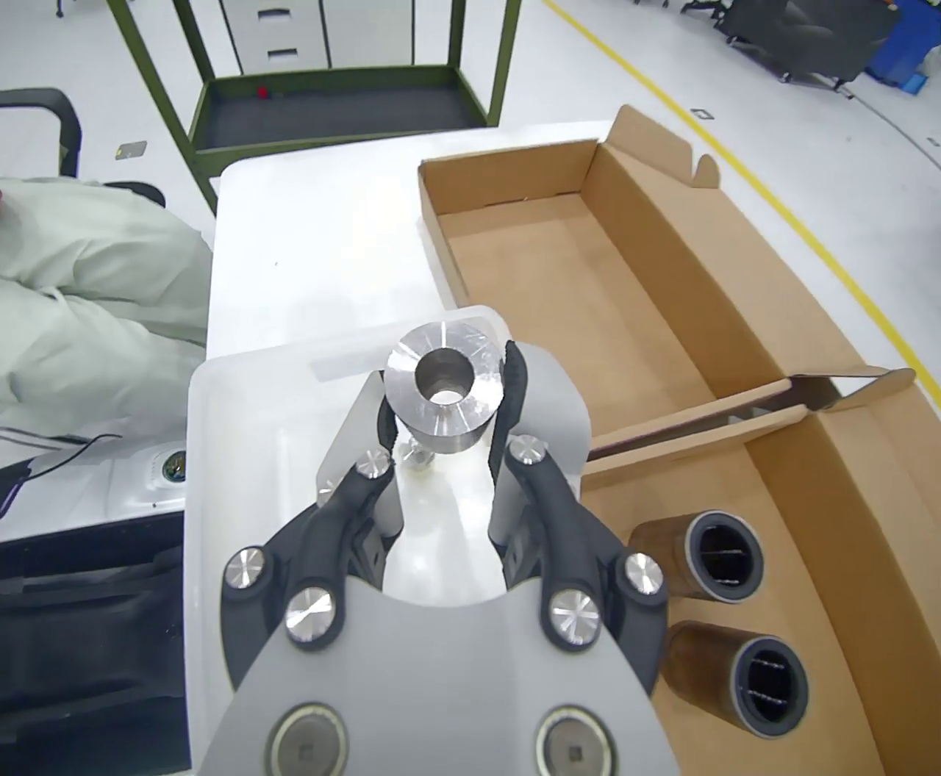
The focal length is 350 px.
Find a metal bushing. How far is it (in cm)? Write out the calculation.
Location: (442, 370)
Edge pixels: (402, 338), (487, 423)
Apparent size = √((487 − 402)² + (423 − 338)²) = 120 px
True size ≈ 3.9 cm
Depth = focal length × true size / apparent size = 350 × 3.9 / 120 = 11.4 cm
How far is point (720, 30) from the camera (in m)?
2.601
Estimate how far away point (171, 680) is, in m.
0.450
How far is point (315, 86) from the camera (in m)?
0.889
